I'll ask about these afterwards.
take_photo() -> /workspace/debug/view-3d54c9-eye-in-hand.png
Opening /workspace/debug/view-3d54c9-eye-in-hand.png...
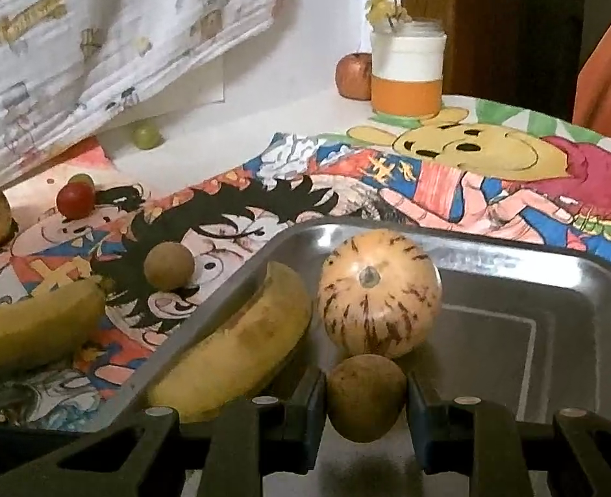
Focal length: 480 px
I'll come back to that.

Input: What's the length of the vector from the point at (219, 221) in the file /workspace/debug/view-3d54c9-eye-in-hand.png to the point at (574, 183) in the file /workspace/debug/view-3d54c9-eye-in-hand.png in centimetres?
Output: 27.1
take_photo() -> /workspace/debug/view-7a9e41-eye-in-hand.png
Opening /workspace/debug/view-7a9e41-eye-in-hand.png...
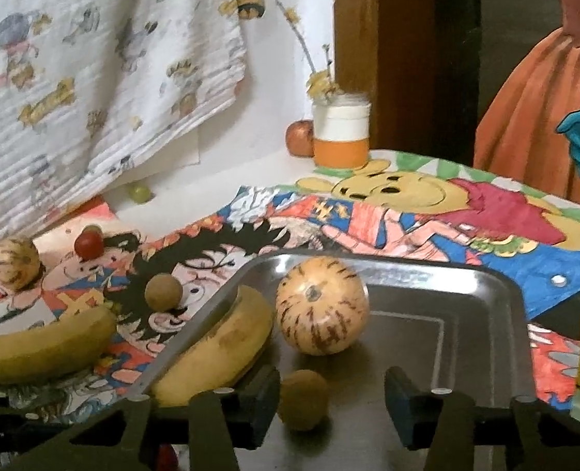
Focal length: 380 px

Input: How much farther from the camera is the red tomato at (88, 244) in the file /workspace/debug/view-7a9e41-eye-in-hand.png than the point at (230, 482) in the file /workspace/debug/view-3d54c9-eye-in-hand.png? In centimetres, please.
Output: 28.1
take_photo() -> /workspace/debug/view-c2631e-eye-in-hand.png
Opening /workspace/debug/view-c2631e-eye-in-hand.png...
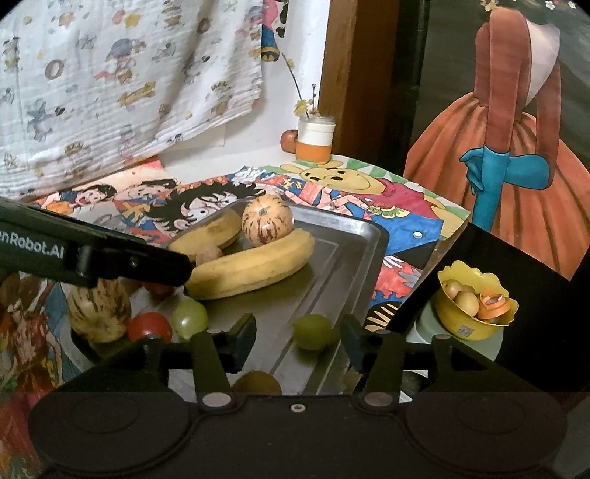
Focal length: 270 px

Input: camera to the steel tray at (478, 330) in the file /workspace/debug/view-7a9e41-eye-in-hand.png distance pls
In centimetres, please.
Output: 21.0
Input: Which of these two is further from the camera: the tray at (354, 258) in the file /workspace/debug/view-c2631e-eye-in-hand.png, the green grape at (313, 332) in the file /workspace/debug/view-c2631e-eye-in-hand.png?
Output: tray
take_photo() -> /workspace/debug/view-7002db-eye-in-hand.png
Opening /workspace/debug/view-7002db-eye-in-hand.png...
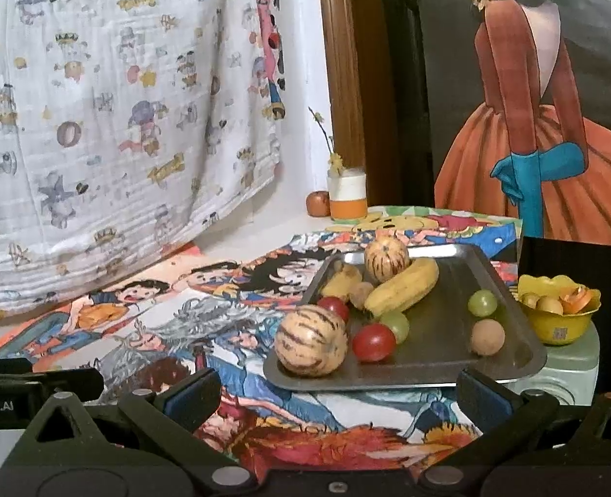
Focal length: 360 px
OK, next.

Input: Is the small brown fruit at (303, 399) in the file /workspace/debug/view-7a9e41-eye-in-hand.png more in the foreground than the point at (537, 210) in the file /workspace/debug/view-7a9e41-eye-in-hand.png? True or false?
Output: True.
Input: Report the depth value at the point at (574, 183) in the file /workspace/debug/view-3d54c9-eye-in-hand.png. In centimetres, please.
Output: 33.7
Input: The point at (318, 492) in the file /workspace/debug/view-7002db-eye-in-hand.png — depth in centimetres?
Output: 4.8
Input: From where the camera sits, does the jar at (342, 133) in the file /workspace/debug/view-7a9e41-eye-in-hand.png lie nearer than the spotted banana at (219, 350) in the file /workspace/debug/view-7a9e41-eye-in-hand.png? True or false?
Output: False.
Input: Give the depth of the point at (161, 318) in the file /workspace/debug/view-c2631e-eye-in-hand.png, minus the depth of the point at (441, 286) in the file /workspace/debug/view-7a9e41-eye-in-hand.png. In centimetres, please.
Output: -8.8
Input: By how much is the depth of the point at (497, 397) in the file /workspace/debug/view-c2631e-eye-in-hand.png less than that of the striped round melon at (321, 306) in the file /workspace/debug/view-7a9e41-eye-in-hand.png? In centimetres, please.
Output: 14.8
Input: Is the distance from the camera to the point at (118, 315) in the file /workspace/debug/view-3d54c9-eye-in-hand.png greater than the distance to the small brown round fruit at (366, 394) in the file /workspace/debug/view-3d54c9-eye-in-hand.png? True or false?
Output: True.
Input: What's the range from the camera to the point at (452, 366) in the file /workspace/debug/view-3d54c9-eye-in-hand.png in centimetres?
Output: 19.6
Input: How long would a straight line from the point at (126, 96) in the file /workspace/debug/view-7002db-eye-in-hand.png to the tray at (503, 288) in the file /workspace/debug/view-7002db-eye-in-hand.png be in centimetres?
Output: 53.6
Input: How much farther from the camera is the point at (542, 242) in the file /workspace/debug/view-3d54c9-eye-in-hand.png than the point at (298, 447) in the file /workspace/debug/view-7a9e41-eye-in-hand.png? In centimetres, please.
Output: 9.6
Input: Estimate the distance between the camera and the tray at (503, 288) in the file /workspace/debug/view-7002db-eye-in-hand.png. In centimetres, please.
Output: 30.7
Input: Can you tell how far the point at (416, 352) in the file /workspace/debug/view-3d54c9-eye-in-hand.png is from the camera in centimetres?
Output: 20.6
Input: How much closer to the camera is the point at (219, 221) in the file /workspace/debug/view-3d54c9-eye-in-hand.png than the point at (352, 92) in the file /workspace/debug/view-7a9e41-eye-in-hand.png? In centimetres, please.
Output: 17.5
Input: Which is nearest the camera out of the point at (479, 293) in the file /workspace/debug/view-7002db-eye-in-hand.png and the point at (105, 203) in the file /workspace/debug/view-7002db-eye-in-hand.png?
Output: point at (479, 293) in the file /workspace/debug/view-7002db-eye-in-hand.png
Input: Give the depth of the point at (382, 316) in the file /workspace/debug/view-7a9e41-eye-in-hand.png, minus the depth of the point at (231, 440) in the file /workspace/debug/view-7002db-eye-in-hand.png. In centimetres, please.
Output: 4.2
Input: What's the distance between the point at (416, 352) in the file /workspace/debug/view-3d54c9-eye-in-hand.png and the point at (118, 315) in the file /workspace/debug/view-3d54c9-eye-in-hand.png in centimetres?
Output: 15.6
